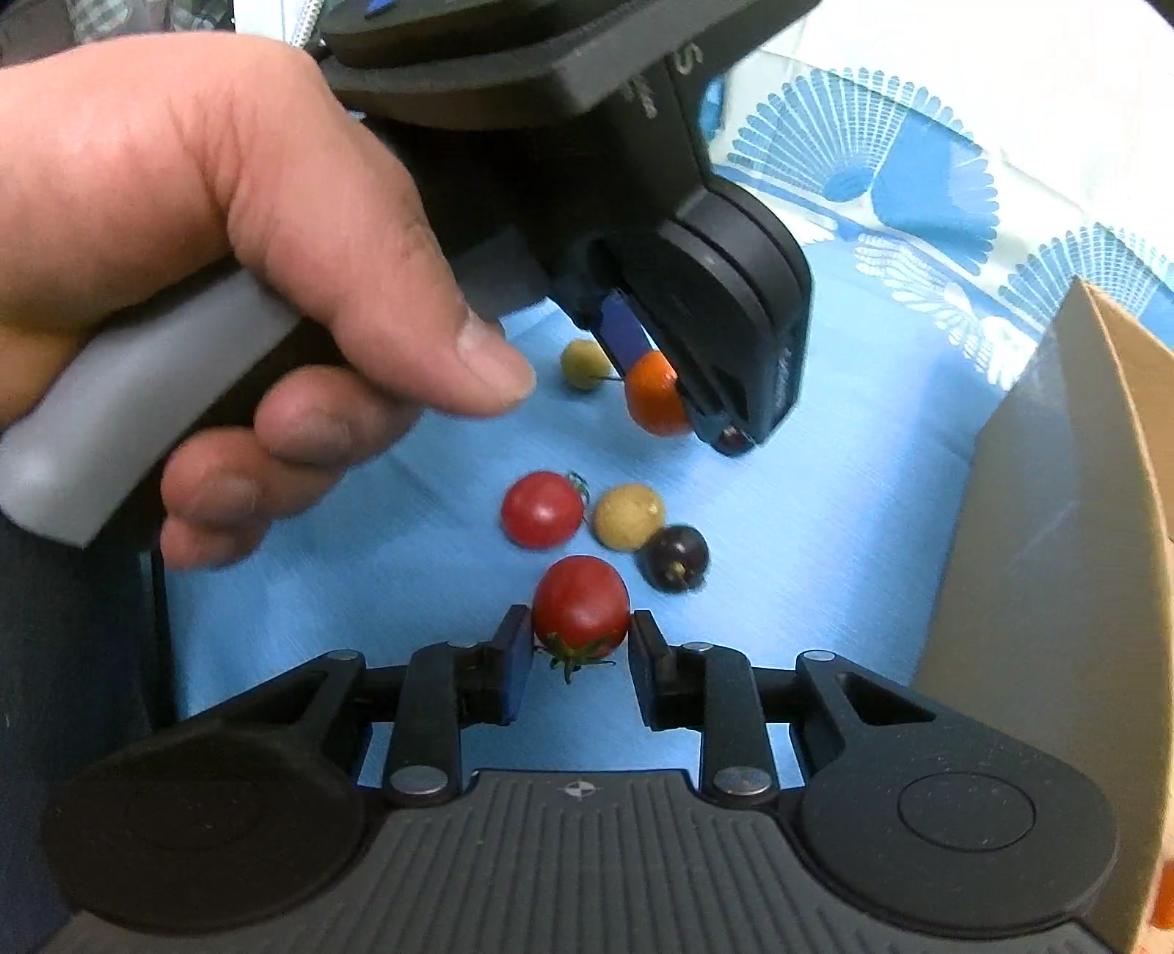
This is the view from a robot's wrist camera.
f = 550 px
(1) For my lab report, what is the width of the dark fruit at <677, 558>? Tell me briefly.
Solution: Approximately 2.6 cm.
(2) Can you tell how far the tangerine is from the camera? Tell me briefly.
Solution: Close to 21.2 cm.
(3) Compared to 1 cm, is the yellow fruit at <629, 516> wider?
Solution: yes
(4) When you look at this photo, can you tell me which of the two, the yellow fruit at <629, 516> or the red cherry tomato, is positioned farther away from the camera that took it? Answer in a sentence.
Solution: The yellow fruit is the more distant one.
